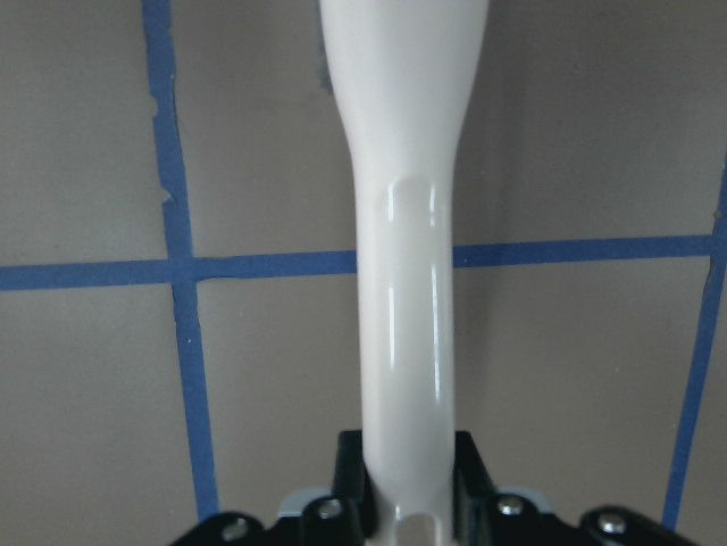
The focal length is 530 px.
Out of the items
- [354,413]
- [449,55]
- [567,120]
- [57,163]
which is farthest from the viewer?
[354,413]

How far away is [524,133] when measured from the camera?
21.8 centimetres

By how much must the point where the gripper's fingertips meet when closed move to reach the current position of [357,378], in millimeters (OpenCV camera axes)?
(-17, -11, 76)

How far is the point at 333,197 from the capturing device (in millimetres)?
213

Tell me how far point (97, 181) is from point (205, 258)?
4.9 cm

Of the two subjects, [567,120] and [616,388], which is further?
[616,388]

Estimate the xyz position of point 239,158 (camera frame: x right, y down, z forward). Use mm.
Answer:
(-51, -43, 204)

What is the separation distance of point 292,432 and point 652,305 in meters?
0.179

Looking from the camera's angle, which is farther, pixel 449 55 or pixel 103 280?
pixel 103 280

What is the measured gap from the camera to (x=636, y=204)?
23.4 cm

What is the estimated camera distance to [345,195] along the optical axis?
0.701 feet

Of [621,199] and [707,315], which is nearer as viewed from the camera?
[621,199]

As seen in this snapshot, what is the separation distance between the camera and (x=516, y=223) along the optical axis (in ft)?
0.747

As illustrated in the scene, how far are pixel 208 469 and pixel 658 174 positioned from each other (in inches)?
9.44

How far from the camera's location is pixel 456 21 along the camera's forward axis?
12.6cm

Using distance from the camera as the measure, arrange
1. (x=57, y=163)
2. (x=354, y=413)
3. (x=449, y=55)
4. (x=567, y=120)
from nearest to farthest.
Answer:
(x=449, y=55)
(x=57, y=163)
(x=567, y=120)
(x=354, y=413)

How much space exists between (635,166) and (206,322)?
196mm

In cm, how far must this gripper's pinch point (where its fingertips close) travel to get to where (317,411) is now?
8.5

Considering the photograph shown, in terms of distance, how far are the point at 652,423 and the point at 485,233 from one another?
0.139 m

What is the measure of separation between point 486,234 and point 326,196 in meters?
0.071

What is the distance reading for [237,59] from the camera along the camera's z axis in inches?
7.65

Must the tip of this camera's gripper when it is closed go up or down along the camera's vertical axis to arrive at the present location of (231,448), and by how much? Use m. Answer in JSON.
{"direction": "down", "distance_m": 0.020}

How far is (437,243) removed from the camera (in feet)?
0.433

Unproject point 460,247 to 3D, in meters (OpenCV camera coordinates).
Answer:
(0.039, -0.010, 0.227)

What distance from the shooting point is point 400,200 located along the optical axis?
129 mm

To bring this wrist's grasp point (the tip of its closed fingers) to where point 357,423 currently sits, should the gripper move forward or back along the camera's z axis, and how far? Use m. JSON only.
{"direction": "forward", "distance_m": 0.082}

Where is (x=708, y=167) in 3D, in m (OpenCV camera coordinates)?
(0.152, -0.046, 0.234)
